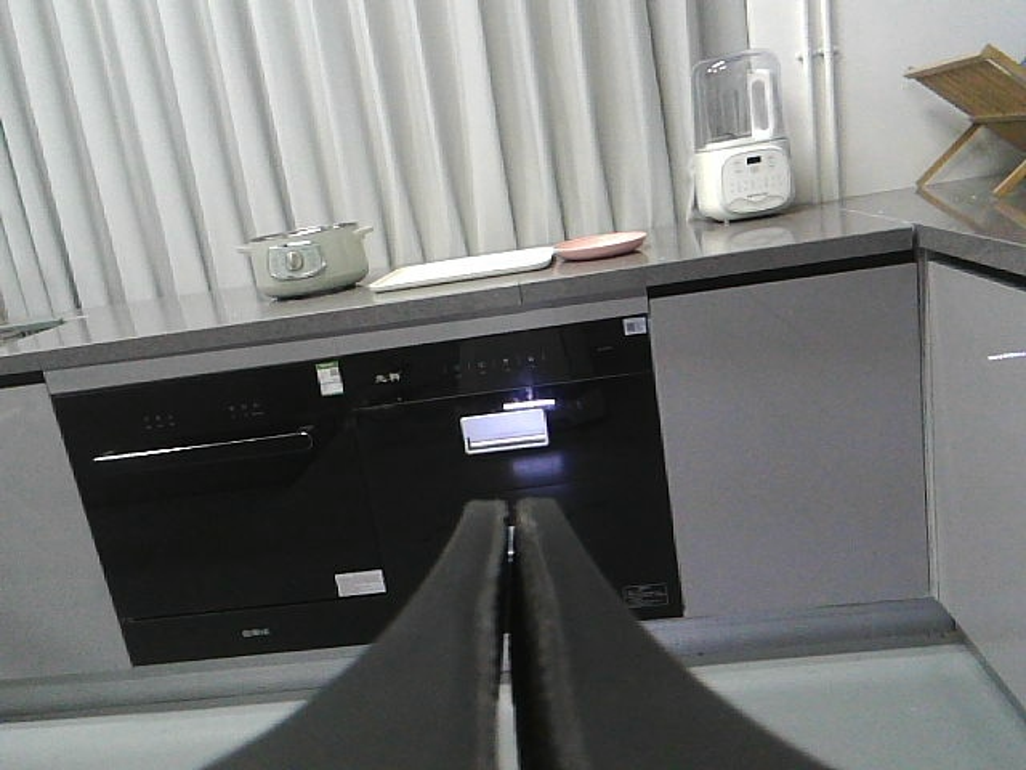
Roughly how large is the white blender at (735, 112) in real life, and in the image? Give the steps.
True size ≈ 35.7 cm
Edge pixels: (728, 56), (748, 216)
Size in the image = √((748 - 728)² + (216 - 56)²) = 161 px
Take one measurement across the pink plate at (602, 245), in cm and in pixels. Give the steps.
True size ≈ 17.7 cm
Edge pixels: (555, 252), (644, 240)
Size in the image = √((644 - 555)² + (252 - 240)²) = 90 px
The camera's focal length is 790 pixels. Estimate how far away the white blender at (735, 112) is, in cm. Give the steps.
Distance = focal length · true size / size in the image = 790 · 35.7 / 161 = 175.2 cm
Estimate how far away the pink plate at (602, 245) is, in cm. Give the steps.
Distance = focal length · true size / size in the image = 790 · 17.7 / 90 = 155.4 cm
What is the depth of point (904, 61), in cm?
184.0
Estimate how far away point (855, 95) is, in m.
1.87
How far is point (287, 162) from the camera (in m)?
2.03
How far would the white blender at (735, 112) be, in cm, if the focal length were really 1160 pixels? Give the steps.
Distance = focal length · true size / size in the image = 1160 · 35.7 / 161 = 257.2 cm
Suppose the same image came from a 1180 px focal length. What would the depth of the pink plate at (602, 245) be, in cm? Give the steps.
Distance = focal length · true size / size in the image = 1180 · 17.7 / 90 = 232.1 cm
